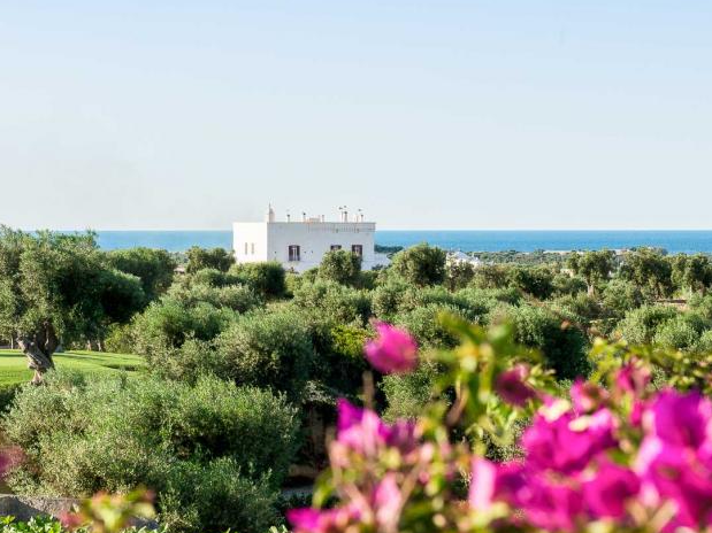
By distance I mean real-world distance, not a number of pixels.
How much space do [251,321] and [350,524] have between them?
21.6m

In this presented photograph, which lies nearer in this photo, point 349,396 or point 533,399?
point 533,399

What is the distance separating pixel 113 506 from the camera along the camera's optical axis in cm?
238

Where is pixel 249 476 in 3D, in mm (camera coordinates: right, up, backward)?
(-1869, -3663, -15739)

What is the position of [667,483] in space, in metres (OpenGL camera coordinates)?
(0.42, -0.29, -1.23)

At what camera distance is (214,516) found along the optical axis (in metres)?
12.7

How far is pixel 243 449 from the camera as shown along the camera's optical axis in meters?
16.0

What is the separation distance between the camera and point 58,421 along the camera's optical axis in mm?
15651

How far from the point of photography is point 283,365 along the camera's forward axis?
22.6 meters

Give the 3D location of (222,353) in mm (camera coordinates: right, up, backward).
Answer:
(-3237, -2108, -21857)

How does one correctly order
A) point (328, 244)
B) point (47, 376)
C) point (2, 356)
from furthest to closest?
point (328, 244), point (2, 356), point (47, 376)

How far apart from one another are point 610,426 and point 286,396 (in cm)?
2102

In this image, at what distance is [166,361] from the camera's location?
21.8 metres

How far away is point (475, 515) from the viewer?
1430 millimetres

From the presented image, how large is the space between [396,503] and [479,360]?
0.32 meters

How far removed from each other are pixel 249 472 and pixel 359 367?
12.5 meters

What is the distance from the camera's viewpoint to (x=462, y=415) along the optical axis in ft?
6.55

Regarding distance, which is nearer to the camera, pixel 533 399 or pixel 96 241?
pixel 533 399

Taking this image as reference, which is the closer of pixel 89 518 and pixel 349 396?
pixel 89 518

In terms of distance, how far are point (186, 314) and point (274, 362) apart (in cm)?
333

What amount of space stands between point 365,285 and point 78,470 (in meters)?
38.1

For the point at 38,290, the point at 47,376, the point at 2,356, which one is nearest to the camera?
the point at 47,376

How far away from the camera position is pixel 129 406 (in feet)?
49.0
